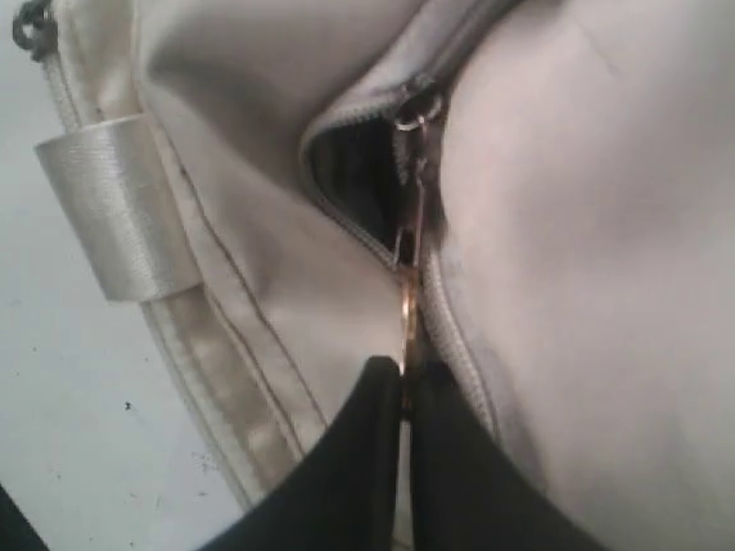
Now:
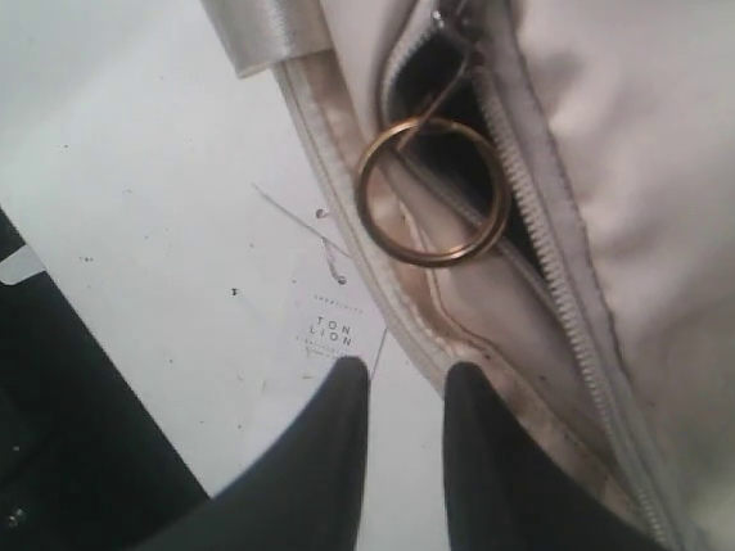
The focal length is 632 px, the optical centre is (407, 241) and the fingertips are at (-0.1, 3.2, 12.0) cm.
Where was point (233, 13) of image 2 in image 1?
[97, 250]
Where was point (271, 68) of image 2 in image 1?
[137, 304]
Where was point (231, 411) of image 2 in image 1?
[124, 529]
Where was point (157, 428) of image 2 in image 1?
[45, 543]
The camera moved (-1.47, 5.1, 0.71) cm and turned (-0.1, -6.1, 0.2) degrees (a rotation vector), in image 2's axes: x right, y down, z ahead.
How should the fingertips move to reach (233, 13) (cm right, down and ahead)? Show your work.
Match in image 1: (97, 250)
Lens distortion: small
Without the rotation = (97, 250) rotated by (0.1, 6.1, -0.2) degrees = (177, 249)
Shift in y = 249 - 13 = 236 px
Pixels from centre = 249 - 241 = 8 px
Depth = (focal length * move down - pixels from centre * move ahead) / shift = (632 * 5.1 - 8 * 0.71) / 236 = (3223.2 - 5.68) / 236 = 3217.52 / 236 = 13.6 cm
Right of the camera = (x - centre x) * depth / focal length = (233 - 407) * 13.6 / 632 = -3.7 cm
Down from the camera = (y - centre y) * depth / focal length = (13 - 241) * 13.6 / 632 = -4.9 cm
From the fingertips = (right, down, depth) - fingertips = (-3.7, -4.9, 13.6) - (-0.1, 3.2, 12.0) = (-3.6, -8.1, 1.6) cm
Is that point where the fingertips would close? no
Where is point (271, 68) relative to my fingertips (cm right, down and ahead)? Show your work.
Match in image 1: (137, 304)
Lens distortion: small
Without the rotation = (137, 304) rotated by (0.1, 6.1, -0.2) degrees = (214, 301)
Shift in y = 301 - 68 = 233 px
Pixels from centre = 301 - 241 = 60 px
Depth = (focal length * move down - pixels from centre * move ahead) / shift = (632 * 5.1 - 60 * 0.71) / 233 = (3223.2 - 42.6) / 233 = 3180.6 / 233 = 13.7 cm
Right of the camera = (x - centre x) * depth / focal length = (271 - 407) * 13.7 / 632 = -2.9 cm
Down from the camera = (y - centre y) * depth / focal length = (68 - 241) * 13.7 / 632 = -3.8 cm
From the fingertips = (right, down, depth) - fingertips = (-2.9, -3.8, 13.7) - (-0.1, 3.2, 12.0) = (-2.8, -7.0, 1.7) cm
Is that point where the fingertips would close? no
